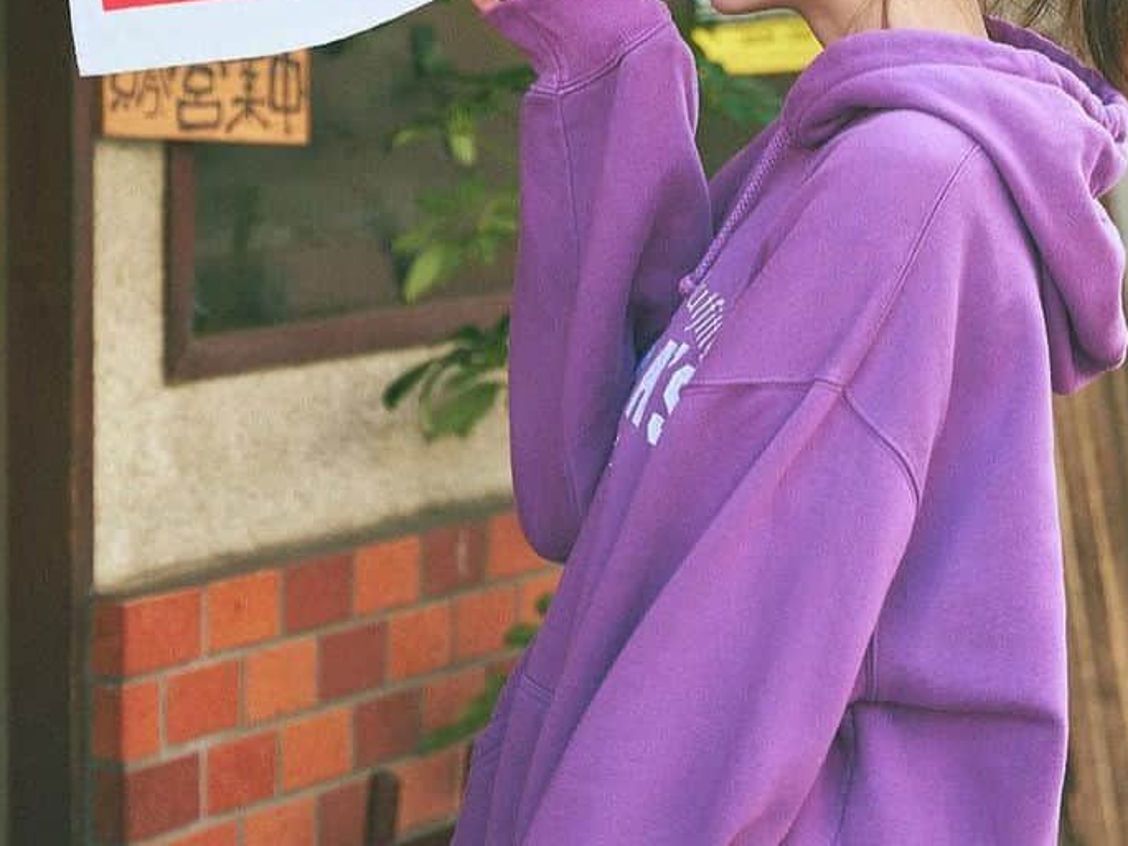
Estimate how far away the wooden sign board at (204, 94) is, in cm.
364.1
